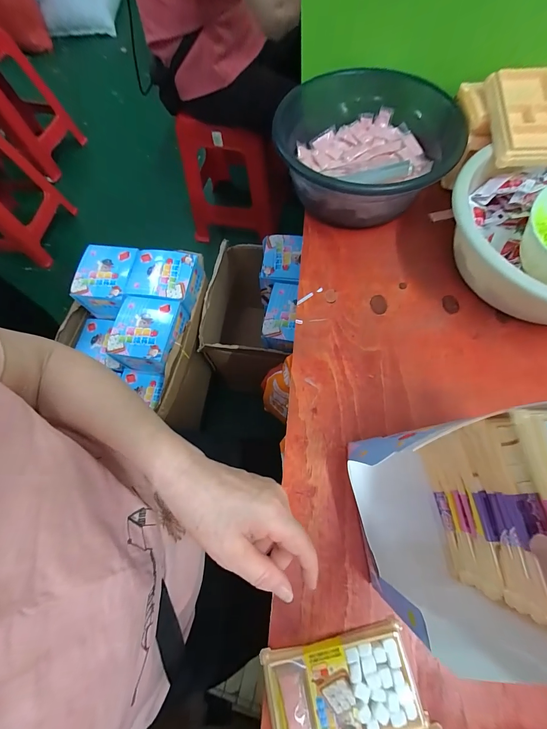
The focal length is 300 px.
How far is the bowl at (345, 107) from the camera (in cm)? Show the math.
Opposite edges: (272, 141), (467, 141)
Real size ≈ 30.4 cm
Size in pixels = 467 - 272 = 195 px
Depth = focal length · real size / size in pixels = 300 · 30.4 / 195 = 46.8 cm
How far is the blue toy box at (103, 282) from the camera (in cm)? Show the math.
Opposite edges: (118, 246), (95, 317)
Real size ≈ 21.0 cm
Size in pixels = √((118 - 95)² + (317 - 246)²) = 75 px
Depth = focal length · real size / size in pixels = 300 · 21.0 / 75 = 84.0 cm
